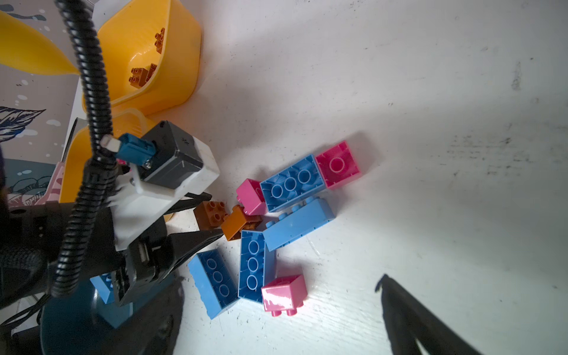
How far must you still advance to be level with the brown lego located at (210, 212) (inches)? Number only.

5.2

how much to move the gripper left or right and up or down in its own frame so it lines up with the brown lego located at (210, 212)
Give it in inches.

3.5 left and 2.2 down

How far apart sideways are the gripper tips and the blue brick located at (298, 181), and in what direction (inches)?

0.6 right

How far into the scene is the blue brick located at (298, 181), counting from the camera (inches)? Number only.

7.8

